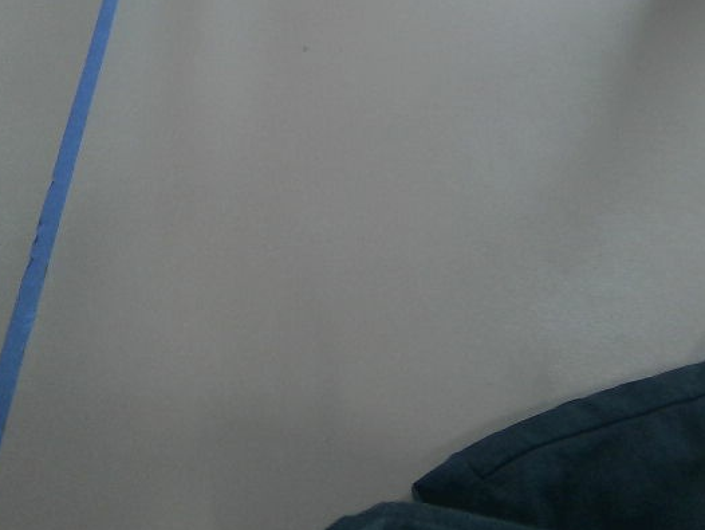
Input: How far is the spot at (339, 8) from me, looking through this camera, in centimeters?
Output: Estimated at 37.4 centimeters.
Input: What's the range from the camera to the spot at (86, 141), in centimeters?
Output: About 31.9 centimeters.
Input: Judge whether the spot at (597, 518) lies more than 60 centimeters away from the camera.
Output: No.
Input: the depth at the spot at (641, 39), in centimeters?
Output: About 37.1 centimeters.
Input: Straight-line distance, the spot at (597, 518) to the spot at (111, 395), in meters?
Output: That's roughly 0.196 meters.
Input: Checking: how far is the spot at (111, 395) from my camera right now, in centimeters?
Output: Roughly 25.8 centimeters.
